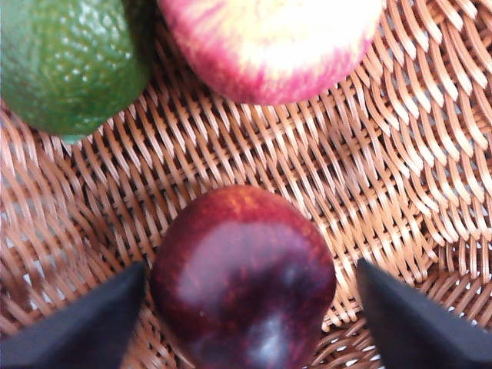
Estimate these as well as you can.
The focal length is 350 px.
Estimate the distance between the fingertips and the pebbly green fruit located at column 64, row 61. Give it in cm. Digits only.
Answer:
8.8
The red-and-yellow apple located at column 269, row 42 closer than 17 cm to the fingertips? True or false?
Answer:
True
